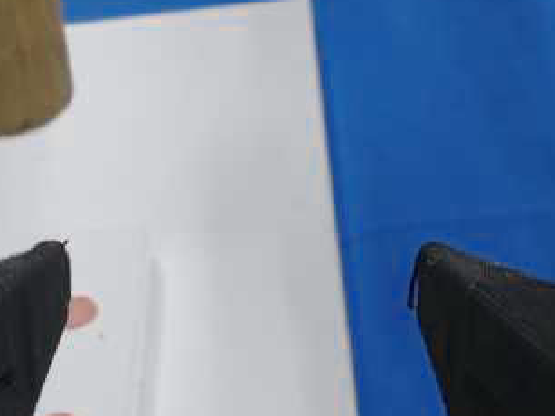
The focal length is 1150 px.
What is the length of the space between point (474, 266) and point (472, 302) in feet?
0.040

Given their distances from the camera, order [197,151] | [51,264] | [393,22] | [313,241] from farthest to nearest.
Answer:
[393,22] → [197,151] → [313,241] → [51,264]

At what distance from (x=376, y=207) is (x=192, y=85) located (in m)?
0.139

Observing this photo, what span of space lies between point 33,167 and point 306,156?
137 millimetres

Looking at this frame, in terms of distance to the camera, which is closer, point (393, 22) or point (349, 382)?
point (349, 382)

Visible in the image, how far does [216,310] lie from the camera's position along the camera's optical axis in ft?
1.602

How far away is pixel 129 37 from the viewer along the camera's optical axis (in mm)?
657

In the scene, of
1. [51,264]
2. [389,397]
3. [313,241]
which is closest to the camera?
[51,264]

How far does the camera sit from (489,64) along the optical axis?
0.611 meters

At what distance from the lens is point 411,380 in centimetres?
45.5

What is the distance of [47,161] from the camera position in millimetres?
577

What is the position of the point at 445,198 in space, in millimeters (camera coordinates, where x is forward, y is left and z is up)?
(535, -77, 5)

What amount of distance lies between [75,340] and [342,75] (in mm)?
233

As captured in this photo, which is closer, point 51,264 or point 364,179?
point 51,264

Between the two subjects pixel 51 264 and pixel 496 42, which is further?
pixel 496 42

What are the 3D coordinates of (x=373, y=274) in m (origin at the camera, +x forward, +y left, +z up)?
(0.501, -0.041, -0.029)

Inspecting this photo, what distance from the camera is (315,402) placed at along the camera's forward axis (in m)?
0.447

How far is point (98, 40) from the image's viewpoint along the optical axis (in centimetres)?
65.9

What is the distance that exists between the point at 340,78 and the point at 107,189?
0.465ft

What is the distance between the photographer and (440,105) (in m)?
0.587

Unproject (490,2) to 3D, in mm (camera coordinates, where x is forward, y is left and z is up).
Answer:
(654, -120, 115)

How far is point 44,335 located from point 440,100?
457 millimetres

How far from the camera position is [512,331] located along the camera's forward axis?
0.400 ft
